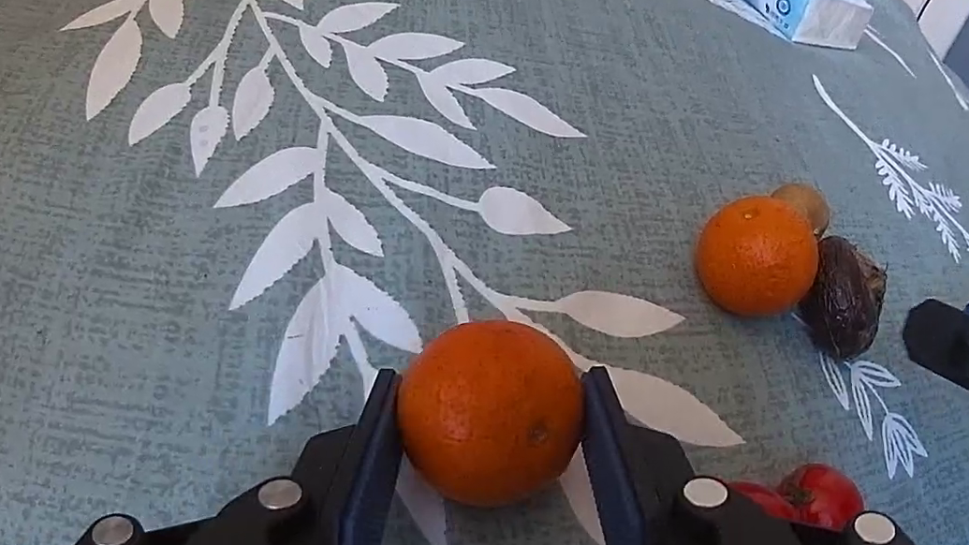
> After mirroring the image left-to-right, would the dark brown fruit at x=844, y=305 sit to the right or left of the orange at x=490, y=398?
Left
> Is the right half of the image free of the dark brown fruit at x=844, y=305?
No
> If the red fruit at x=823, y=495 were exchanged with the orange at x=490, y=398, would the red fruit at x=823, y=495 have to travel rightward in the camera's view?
No
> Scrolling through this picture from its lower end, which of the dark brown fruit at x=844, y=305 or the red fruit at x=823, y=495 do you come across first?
The red fruit
